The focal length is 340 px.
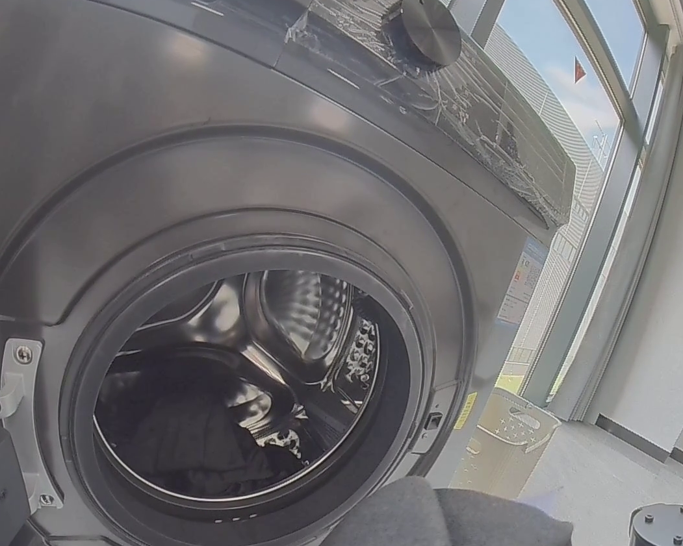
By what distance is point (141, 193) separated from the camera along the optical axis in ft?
0.608

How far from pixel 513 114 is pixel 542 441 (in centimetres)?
82.5

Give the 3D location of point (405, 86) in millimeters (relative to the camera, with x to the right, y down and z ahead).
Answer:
(40, -135, 229)

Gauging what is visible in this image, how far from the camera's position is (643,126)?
5.340 ft

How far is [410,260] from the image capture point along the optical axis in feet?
0.949

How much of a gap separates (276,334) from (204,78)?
442 mm

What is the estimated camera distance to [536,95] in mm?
1171

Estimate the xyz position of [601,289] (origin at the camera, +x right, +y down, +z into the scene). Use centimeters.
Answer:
(158.1, 5.1, 169.5)

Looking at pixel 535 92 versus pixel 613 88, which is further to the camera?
pixel 613 88

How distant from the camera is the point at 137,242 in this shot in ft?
0.631

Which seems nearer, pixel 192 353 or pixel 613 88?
pixel 192 353

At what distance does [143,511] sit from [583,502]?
4.706ft

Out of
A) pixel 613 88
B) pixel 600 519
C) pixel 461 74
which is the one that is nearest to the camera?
pixel 461 74

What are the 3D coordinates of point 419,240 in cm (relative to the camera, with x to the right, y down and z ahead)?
(6.5, -2.9, 28.6)

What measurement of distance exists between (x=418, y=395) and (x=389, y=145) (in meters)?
0.248

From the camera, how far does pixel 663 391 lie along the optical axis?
145.5 centimetres

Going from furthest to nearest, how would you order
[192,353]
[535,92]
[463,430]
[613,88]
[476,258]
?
[613,88] > [535,92] > [192,353] > [463,430] > [476,258]

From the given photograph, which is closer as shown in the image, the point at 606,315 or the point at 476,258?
the point at 476,258

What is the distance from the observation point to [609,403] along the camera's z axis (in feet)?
5.605

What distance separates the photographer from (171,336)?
0.477 metres

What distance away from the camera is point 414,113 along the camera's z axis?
0.240 meters

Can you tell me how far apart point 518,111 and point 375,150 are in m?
0.174

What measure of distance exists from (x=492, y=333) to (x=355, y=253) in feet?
0.711
